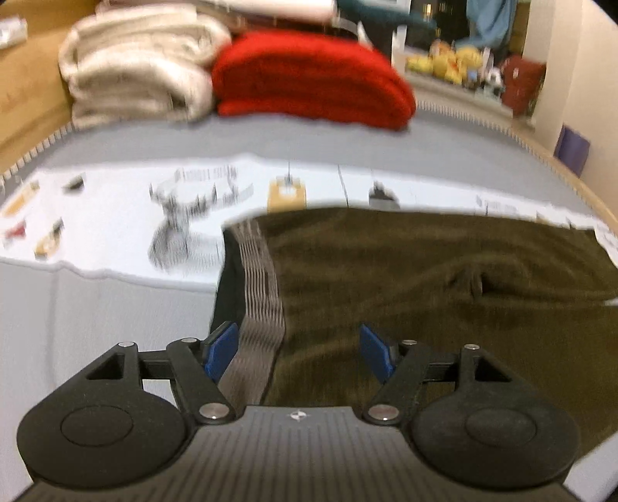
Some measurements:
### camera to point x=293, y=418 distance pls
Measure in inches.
2.3 in, roughly.

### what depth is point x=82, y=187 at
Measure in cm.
42.9 cm from the camera.

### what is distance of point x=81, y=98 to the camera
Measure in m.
It's roughly 0.599 m from the lens.

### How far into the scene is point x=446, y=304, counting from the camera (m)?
0.260 m.

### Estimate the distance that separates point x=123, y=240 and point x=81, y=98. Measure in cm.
About 71.2 cm.

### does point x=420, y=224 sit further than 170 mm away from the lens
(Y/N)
Y.

